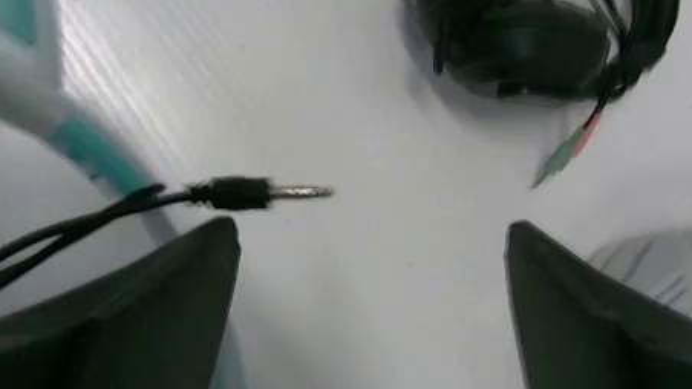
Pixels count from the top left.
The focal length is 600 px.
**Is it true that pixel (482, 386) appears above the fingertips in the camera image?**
no

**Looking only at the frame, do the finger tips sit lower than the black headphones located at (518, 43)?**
yes

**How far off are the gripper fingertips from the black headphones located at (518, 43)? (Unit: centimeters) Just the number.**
16.8

